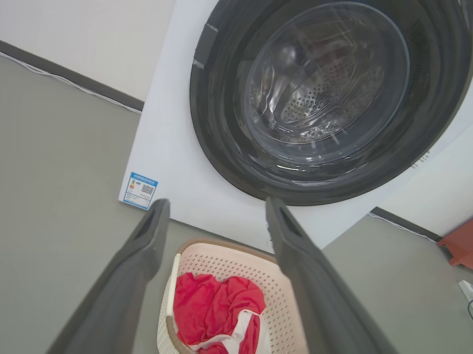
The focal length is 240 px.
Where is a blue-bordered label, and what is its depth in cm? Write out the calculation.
Position in the image: (141, 185)
Edge pixels: (127, 186), (153, 196)
Apparent size = √((153 - 127)² + (196 - 186)²) = 28 px
Actual size ≈ 7.1 cm
Distance = focal length × actual size / apparent size = 240 × 7.1 / 28 = 60.9 cm
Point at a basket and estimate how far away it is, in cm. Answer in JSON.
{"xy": [224, 259], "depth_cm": 56.8}
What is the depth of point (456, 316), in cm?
92.6
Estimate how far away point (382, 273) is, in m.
0.93
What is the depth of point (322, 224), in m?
0.66
